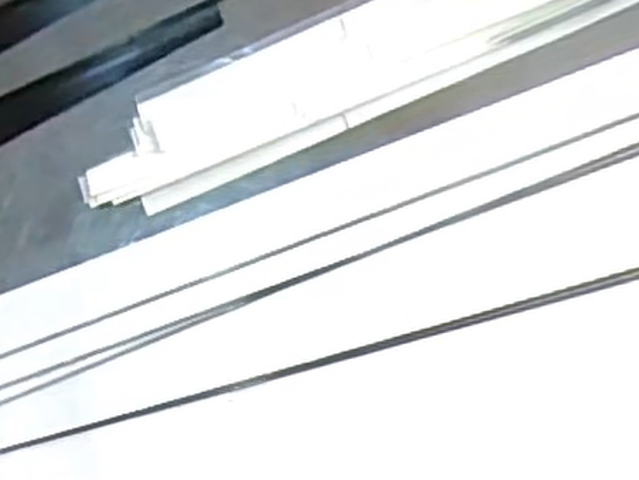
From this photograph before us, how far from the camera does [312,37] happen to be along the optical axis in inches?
18.00

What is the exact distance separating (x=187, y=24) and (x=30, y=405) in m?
0.19

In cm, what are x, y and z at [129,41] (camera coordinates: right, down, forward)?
(-8.6, -8.9, 46.8)

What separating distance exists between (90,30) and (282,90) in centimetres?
9.4

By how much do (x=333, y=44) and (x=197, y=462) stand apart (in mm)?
222

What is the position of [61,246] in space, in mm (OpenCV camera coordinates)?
(-118, 3, 460)

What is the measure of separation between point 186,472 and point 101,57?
0.691 feet

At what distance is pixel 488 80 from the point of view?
1.468ft

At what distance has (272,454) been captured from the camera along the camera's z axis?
0.53 metres

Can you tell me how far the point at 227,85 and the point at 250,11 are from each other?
3.5 centimetres

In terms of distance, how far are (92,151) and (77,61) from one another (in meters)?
0.04

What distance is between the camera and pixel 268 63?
1.504ft

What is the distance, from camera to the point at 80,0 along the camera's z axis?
472 millimetres

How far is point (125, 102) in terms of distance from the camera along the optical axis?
1.515ft

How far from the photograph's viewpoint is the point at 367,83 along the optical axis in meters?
0.45

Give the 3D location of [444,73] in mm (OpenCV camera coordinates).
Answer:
(54, -71, 445)

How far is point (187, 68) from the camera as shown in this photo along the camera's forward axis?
0.46 meters

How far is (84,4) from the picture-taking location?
0.47m
